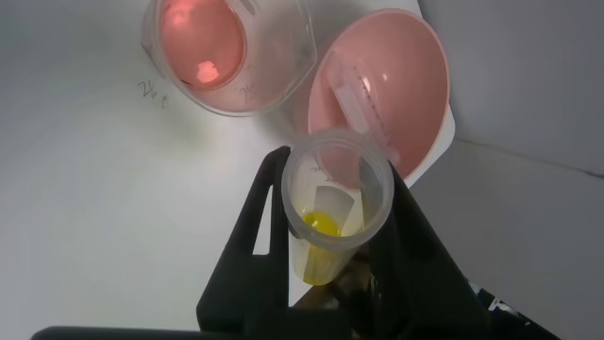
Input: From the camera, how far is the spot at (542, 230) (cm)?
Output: 41.4 centimetres
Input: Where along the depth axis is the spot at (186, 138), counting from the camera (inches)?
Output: 10.0 inches
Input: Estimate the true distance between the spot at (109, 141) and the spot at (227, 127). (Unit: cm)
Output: 9.1 centimetres
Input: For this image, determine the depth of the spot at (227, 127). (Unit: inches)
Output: 10.5 inches
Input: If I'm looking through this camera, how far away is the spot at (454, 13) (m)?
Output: 0.301 metres
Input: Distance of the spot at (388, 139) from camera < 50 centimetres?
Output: yep
